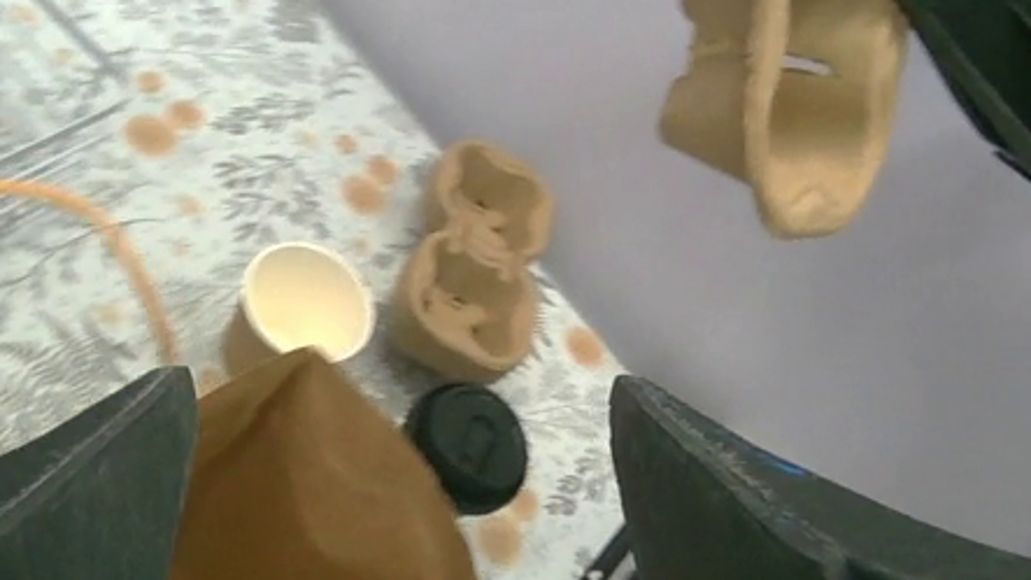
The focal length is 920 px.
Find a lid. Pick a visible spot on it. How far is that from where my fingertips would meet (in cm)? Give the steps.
Where the fingertips would meet: at (399, 391), depth ≈ 14.9 cm
Lid: at (464, 429), depth ≈ 57.3 cm
Ahead = object depth − fingertip depth = 57.3 − 14.9 = 42.4 cm
Right of the fingertips ≈ 3.7 cm
Down from the fingertips ≈ 7.5 cm
Straight-line distance = √(ahead² + right² + down²) = √(42.4² + 3.7² + 7.5²) = 43.2 cm
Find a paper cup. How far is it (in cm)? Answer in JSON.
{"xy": [303, 296], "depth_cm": 59.0}
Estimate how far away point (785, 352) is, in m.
0.78
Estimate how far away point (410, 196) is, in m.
0.81
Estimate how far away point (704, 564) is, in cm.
10.2
